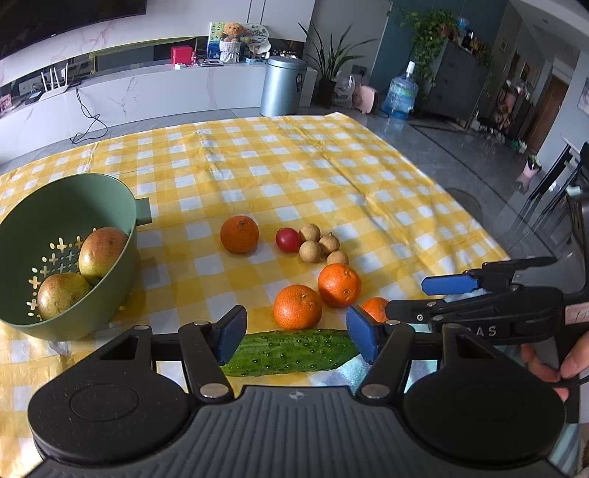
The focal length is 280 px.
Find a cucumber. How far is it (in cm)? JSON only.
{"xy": [324, 349], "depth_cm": 22.1}
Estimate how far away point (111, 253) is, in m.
0.22
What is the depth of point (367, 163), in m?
0.54
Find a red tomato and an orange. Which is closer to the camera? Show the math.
Red tomato: at (287, 238), depth ≈ 32.4 cm
Orange: at (297, 304), depth ≈ 24.6 cm
Compare the depths: 24.6 < 32.4
Closer: orange
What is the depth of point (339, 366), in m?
0.22
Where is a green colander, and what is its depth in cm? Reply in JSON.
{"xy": [83, 203], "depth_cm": 26.0}
